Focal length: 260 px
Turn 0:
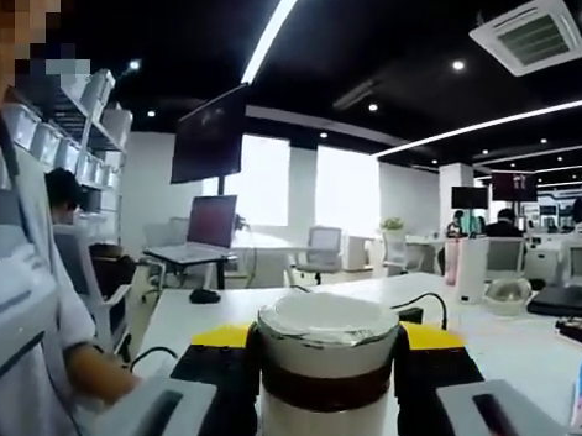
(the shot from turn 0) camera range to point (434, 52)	2.20 m
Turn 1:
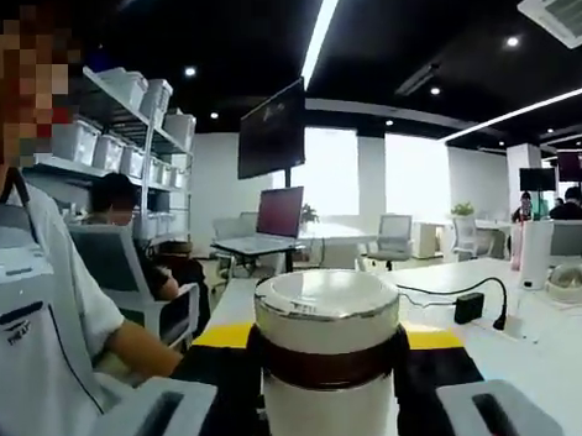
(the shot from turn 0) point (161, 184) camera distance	4.22 m
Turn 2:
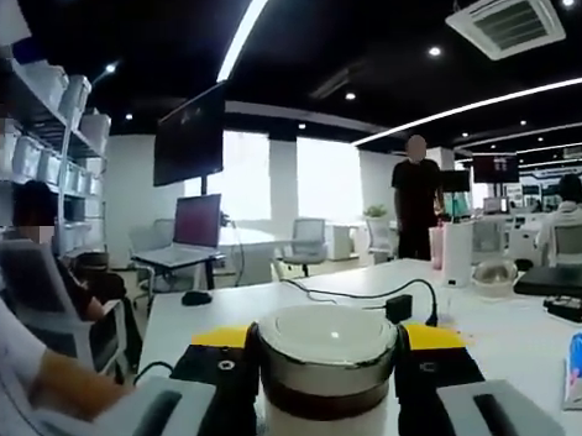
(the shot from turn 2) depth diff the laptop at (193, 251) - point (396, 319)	0.51 m
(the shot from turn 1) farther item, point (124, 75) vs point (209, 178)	point (209, 178)
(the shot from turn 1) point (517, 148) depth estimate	4.14 m
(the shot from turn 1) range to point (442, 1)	1.50 m
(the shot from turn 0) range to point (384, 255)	3.55 m
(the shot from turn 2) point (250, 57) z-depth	2.87 m
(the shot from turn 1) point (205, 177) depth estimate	4.70 m
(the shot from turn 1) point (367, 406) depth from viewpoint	0.08 m
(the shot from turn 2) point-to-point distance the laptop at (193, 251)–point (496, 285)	1.11 m
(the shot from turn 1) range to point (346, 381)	0.08 m
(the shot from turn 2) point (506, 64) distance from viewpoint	2.09 m
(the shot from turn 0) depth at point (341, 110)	4.15 m
